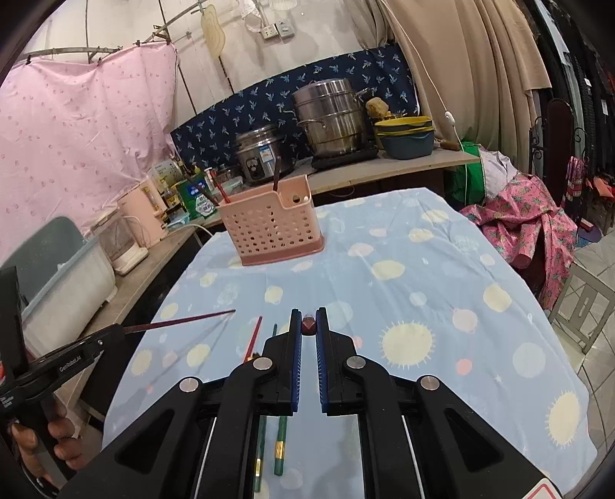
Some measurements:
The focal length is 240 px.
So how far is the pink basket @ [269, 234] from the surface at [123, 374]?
419 mm.
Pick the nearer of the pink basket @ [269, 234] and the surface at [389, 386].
The surface at [389, 386].
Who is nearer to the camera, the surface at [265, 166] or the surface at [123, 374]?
The surface at [123, 374].
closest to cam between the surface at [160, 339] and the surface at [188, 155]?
The surface at [160, 339].
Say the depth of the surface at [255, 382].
66 mm.
